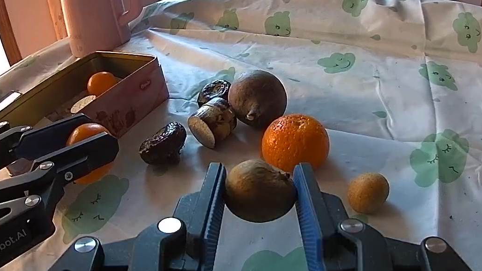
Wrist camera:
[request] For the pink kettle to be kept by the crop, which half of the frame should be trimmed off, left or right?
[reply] Right.
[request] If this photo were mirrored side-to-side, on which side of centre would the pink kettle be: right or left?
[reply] Right.
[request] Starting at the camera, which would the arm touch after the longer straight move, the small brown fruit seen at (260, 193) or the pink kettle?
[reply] The pink kettle.
